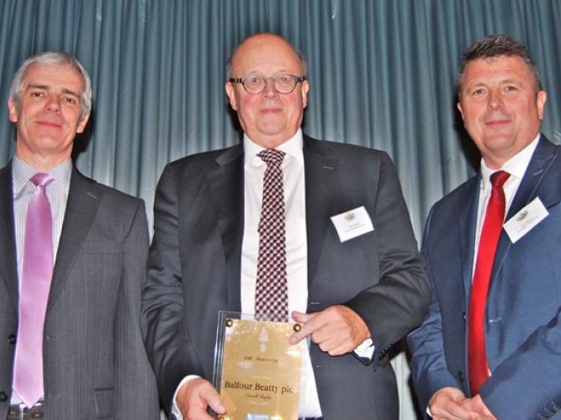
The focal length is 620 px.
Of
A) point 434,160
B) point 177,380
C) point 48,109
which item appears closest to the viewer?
point 177,380

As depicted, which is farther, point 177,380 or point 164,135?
point 164,135

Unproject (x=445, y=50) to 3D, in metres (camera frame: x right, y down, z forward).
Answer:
(1.05, -1.02, 3.95)

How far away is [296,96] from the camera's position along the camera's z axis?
2.62 m

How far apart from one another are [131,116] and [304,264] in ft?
6.70

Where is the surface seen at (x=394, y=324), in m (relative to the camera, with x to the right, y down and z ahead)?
(0.39, 0.40, 2.13)

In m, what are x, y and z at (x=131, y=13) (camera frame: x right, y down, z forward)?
(-0.97, -1.28, 4.02)

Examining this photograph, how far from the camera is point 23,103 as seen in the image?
9.31ft

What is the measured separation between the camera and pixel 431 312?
2676 mm

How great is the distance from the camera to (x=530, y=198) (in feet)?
7.85

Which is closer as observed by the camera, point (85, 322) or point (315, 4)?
point (85, 322)

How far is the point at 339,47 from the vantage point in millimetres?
3973

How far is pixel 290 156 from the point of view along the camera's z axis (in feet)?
8.55

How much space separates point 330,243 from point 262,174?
0.47 m

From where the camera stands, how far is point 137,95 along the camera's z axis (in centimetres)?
390

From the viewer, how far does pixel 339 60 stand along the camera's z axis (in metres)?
3.95

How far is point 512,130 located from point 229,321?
1516 millimetres

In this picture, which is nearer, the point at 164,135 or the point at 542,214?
the point at 542,214

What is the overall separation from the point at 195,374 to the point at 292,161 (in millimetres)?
967

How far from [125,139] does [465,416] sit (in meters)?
2.61

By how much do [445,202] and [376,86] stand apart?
1252 millimetres

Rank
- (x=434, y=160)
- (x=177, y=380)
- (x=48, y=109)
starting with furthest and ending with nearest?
(x=434, y=160)
(x=48, y=109)
(x=177, y=380)

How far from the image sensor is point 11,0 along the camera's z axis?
13.3ft
